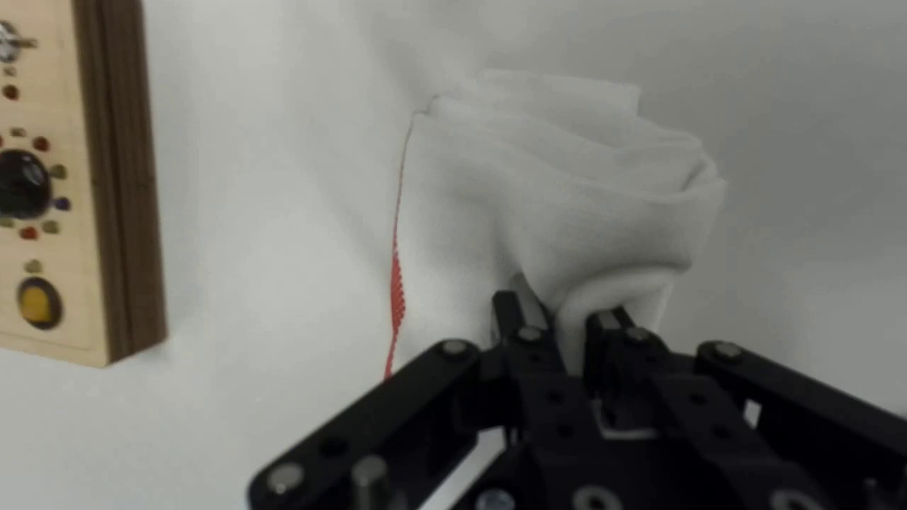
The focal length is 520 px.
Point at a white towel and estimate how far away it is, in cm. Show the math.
Location: (558, 192)
Endpoints: (398, 218), (705, 239)
Span in pixels = √((705 − 398)² + (239 − 218)²) = 308 px
Real span ≈ 9.6 cm
Distance = focal length × real span / span in pixels = 520 × 9.6 / 308 = 16.2 cm
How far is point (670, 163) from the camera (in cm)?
16.1
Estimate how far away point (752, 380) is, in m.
0.112
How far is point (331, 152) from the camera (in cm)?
20.1
